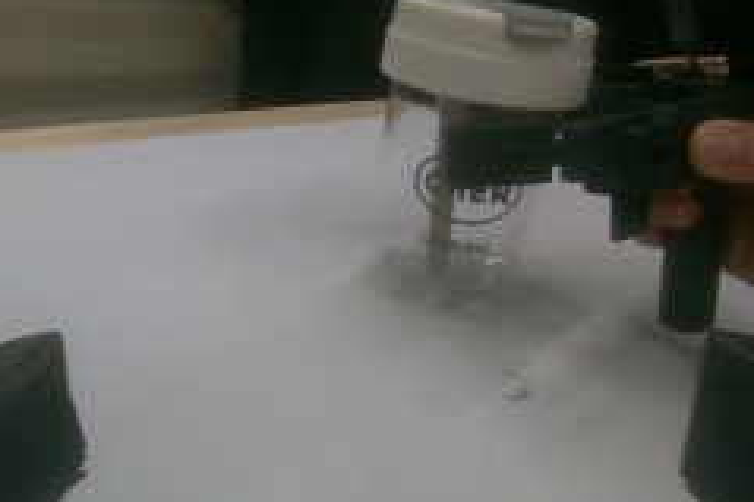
(1) Can you tell whether the white lid is broader than 7.4 centimetres? Reply YES or NO.
Solution: NO.
(2) Estimate the physical length of the white lid from the picture. (Unit: centimeters) Reply in plain English.
Solution: Somewhere around 7.9 centimetres.
